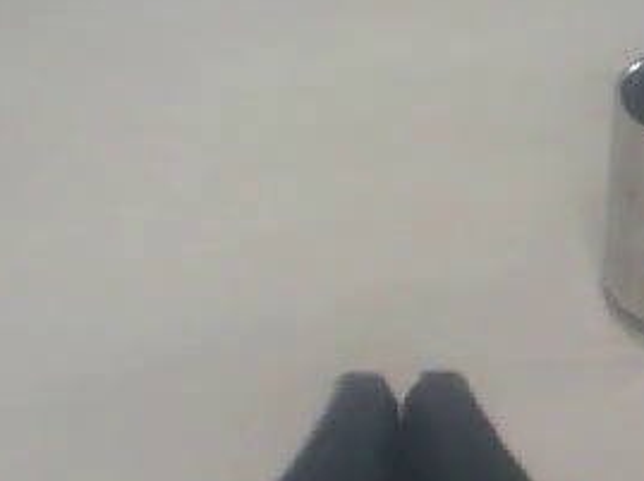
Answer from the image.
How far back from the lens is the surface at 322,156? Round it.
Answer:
51 cm.
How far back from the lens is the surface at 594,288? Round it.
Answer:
42 cm.
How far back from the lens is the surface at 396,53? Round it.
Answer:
59 cm.
